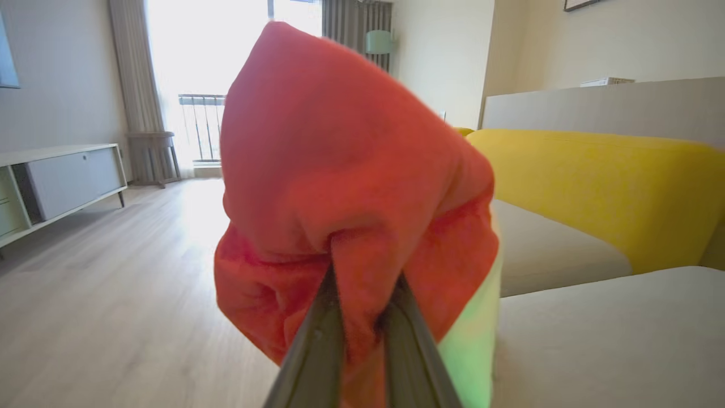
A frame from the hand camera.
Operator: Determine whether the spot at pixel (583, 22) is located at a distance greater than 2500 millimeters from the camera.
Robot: no
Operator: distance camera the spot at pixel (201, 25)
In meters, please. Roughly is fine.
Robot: roughly 3.07 meters
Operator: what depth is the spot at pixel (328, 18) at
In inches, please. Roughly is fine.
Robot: roughly 128 inches
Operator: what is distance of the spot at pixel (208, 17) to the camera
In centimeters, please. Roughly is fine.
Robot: roughly 307 centimeters
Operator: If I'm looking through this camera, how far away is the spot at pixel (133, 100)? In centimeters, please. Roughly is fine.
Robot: roughly 280 centimeters
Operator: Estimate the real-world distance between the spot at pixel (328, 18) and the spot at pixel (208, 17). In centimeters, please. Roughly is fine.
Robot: roughly 135 centimeters
